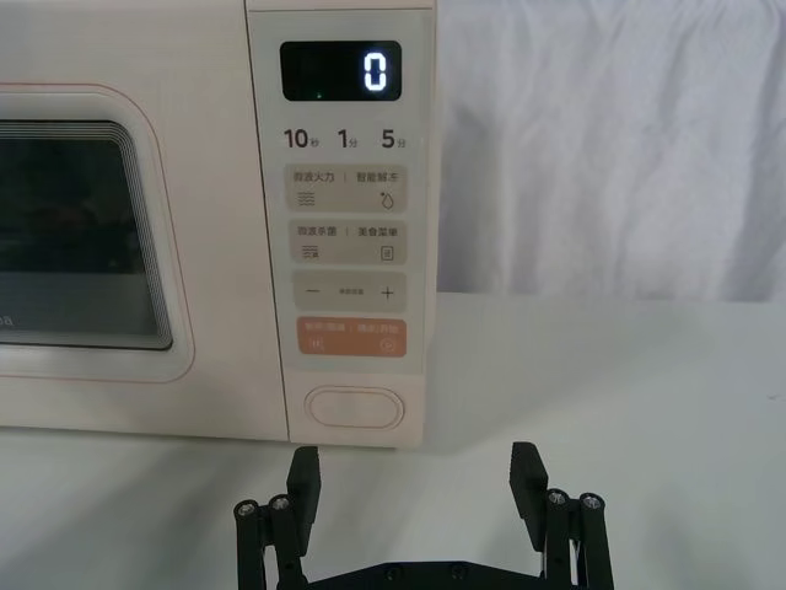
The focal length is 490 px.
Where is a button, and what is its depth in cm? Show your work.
Position in the image: (354, 408)
Edge pixels: (305, 407), (403, 407)
Size in pixels = 403 - 305 = 98 px
Actual size ~ 5.7 cm
Depth = focal length * actual size / size in pixels = 490 * 5.7 / 98 = 28.5 cm
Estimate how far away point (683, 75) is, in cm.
51.1
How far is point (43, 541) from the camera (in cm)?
24.3
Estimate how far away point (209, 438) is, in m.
0.313
